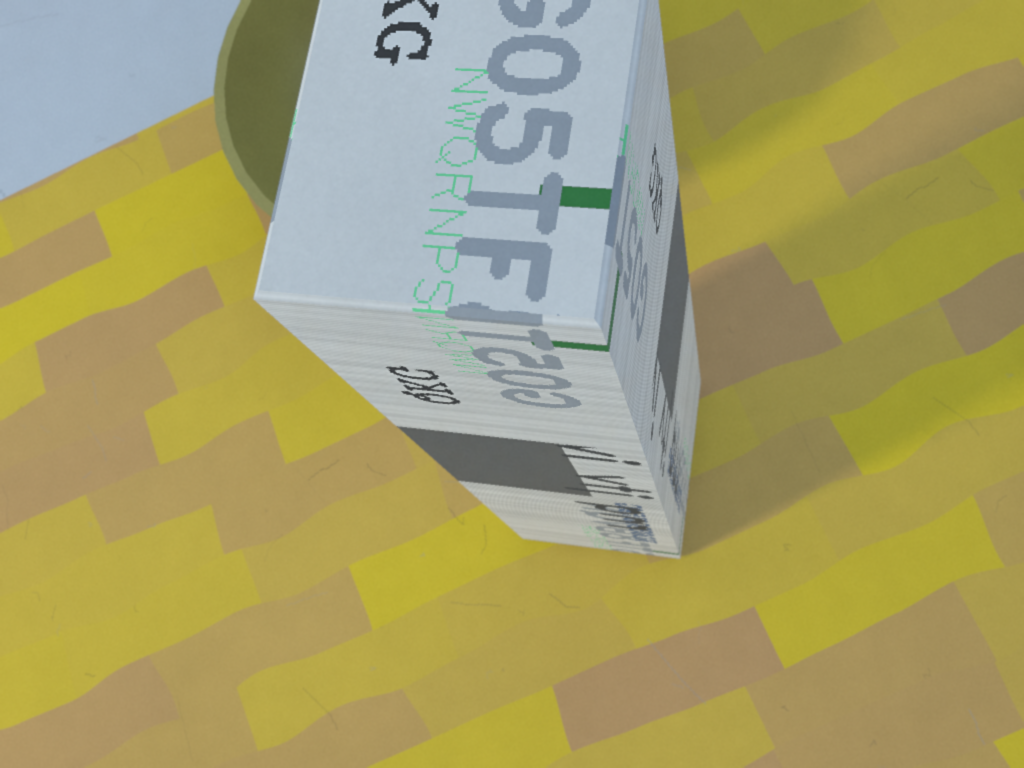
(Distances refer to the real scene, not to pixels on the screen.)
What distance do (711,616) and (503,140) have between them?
0.18 m

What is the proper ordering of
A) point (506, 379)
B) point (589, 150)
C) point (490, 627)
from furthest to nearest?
point (490, 627), point (506, 379), point (589, 150)

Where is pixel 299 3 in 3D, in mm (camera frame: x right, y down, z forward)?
(-59, -106, 323)

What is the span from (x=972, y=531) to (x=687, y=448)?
7.1cm

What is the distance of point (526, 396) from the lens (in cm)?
15.4

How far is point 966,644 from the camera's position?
268 mm

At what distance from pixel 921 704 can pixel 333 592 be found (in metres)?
0.14

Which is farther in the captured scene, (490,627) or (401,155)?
(490,627)

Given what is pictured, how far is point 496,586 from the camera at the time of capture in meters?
0.29

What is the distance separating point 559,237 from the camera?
12.5 centimetres

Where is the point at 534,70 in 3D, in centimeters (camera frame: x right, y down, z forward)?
(0.3, -3.6, 13.1)

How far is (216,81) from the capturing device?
0.31m

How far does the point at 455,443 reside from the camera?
191 millimetres

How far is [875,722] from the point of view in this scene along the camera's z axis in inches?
10.50

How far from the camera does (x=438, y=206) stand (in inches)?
5.07

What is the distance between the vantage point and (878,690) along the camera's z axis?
268 millimetres

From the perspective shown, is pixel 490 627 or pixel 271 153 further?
pixel 271 153

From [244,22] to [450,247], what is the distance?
0.697ft

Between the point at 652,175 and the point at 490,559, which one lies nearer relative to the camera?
the point at 652,175

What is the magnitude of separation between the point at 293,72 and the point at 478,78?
0.687ft

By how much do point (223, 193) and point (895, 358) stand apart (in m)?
0.19

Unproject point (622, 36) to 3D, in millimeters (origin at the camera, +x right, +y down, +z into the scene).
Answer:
(12, -39, 131)

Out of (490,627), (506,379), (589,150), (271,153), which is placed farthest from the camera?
(271,153)
